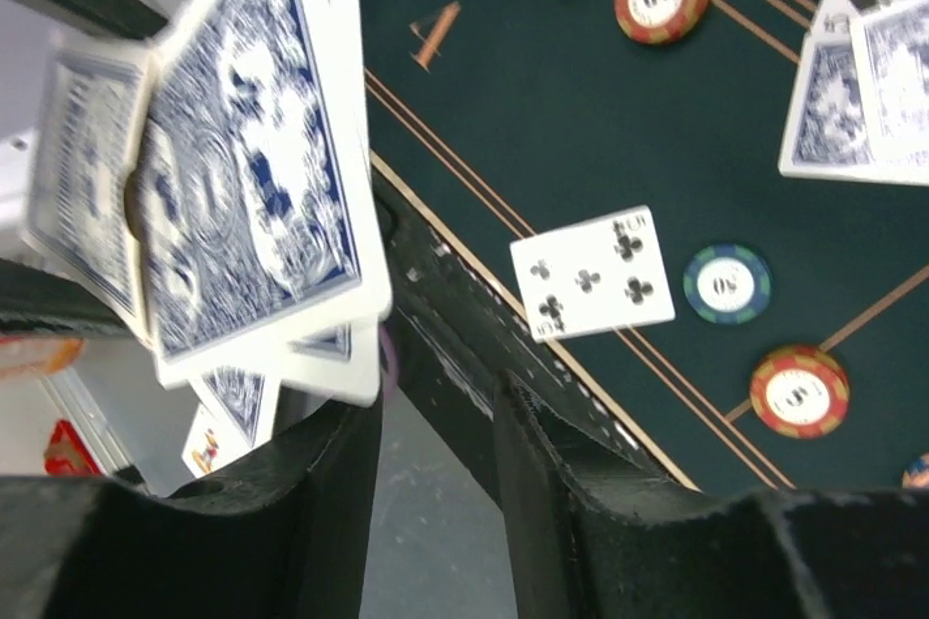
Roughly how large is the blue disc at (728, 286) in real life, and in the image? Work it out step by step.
Physical size ≈ 4.1 cm
Endpoints: (728, 243), (728, 324)
Apparent size = 324 - 243 = 81 px
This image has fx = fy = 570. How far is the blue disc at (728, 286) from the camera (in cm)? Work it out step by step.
Depth = focal length × physical size / apparent size = 570 × 4.1 / 81 = 28.9 cm
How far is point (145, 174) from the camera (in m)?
0.121
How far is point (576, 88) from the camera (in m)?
0.321
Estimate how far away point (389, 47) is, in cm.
38.4
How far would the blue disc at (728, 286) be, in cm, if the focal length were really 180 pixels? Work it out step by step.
Depth = focal length × physical size / apparent size = 180 × 4.1 / 81 = 9.1 cm
